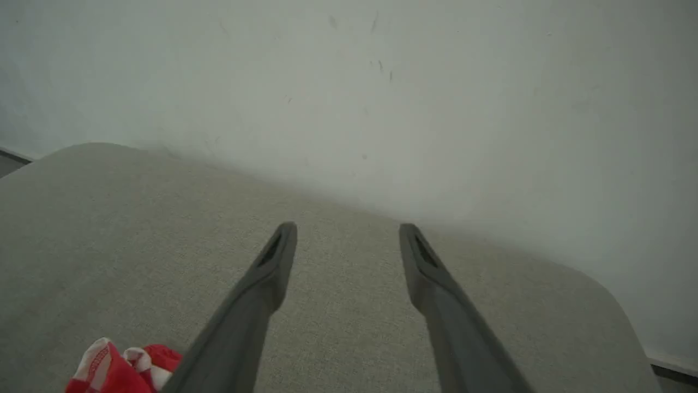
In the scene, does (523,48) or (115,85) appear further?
(115,85)

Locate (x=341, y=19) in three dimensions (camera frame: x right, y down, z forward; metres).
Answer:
(-0.008, -0.255, 0.382)

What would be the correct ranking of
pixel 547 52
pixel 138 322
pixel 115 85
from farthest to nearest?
pixel 115 85 → pixel 547 52 → pixel 138 322

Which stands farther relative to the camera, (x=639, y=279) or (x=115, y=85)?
(x=115, y=85)

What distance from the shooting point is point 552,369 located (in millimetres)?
293

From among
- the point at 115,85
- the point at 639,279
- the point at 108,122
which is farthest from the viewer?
the point at 108,122

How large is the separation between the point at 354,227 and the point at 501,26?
0.343 m

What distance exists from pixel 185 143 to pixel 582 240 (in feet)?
2.873

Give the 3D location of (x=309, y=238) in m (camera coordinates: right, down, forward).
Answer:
(-0.058, 0.065, 0.412)

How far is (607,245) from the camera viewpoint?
46.3 centimetres

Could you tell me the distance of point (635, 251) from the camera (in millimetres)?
452

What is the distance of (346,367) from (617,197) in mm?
480

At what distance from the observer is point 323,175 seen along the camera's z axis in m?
0.577

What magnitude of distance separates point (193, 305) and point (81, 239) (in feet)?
0.712

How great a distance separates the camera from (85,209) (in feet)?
1.366

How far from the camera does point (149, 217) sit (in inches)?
16.27

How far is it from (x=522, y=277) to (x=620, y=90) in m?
0.283

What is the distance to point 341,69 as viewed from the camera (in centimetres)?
42.6

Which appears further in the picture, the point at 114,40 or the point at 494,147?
the point at 114,40

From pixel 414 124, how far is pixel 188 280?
15.64 inches

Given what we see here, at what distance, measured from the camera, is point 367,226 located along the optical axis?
45.4 cm

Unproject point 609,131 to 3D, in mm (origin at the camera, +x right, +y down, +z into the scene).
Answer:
(364, -91, 356)

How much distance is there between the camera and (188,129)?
0.626m
